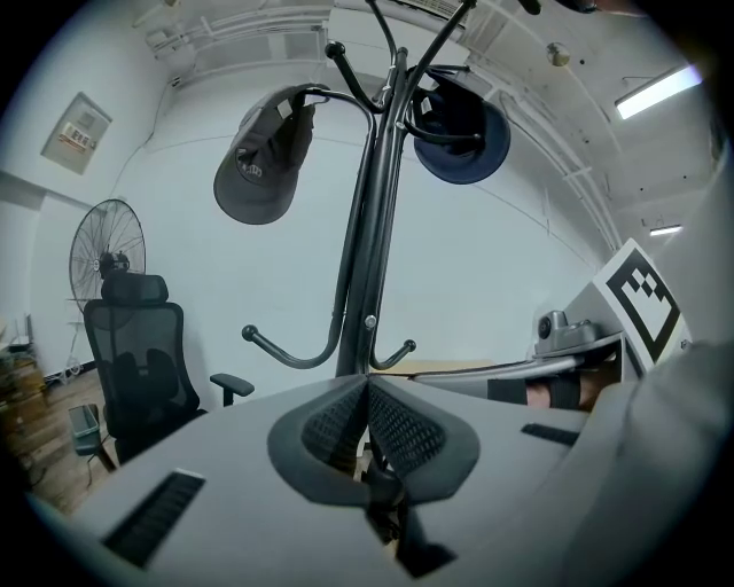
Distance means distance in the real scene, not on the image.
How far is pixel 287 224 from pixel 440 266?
3.683ft

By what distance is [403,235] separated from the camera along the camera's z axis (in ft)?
3.880

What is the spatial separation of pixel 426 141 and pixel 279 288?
41.89 inches

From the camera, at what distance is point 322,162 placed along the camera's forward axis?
1064 mm

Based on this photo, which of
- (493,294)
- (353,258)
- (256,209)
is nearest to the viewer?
(353,258)

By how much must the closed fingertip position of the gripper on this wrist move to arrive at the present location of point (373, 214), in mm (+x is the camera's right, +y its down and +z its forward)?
(-1, -140, 75)

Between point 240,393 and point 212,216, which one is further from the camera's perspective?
point 212,216

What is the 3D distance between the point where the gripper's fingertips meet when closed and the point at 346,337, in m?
0.077

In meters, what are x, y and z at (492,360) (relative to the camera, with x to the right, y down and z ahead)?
(1.195, 0.654, 1.384)

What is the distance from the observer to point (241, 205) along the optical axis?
208 millimetres

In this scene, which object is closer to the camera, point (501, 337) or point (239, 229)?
point (239, 229)

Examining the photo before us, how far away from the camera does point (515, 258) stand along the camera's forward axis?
141.5 centimetres

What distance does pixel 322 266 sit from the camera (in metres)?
1.077

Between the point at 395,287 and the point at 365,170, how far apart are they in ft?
3.318

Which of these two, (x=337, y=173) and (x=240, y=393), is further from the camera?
(x=337, y=173)

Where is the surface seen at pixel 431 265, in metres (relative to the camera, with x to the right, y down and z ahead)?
(0.476, -0.198, 1.228)

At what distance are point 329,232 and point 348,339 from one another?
3.371 feet

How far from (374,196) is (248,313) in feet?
3.760

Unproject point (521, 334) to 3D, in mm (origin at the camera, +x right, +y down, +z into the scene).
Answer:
(1632, 447, 1459)

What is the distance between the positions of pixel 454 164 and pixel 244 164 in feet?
1.069

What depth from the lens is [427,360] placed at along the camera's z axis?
123.8 cm

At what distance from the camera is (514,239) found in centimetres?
141.3

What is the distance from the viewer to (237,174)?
191mm

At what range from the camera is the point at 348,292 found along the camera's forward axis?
187 millimetres

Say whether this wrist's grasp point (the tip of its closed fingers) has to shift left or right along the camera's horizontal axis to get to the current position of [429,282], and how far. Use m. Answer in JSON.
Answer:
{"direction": "right", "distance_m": 0.447}

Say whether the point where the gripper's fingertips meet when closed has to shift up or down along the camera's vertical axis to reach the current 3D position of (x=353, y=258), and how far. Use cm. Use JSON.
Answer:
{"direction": "up", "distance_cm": 9.0}

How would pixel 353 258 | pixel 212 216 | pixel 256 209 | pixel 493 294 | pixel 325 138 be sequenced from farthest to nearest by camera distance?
pixel 493 294 → pixel 325 138 → pixel 212 216 → pixel 256 209 → pixel 353 258
